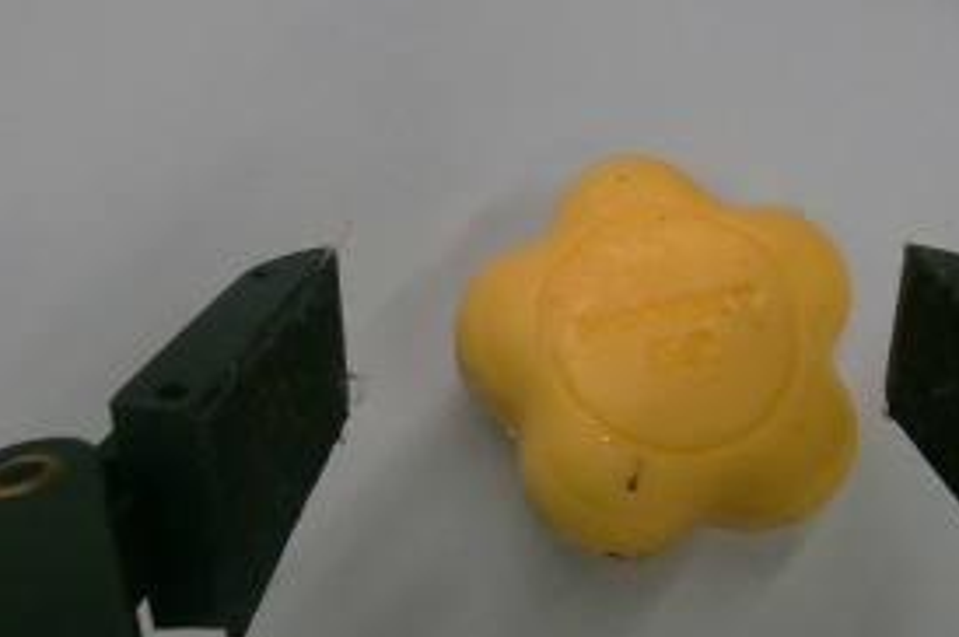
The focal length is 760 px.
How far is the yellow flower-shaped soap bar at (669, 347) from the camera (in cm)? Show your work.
Actual span ≈ 5.8 cm
Endpoints: (472, 390), (845, 309)
Span in the image = √((845 - 472)² + (390 - 309)²) = 382 px
Depth = focal length × actual span / span in the image = 760 × 5.8 / 382 = 11.5 cm
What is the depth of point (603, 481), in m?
0.103
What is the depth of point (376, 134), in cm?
16.6
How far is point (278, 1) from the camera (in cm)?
18.1
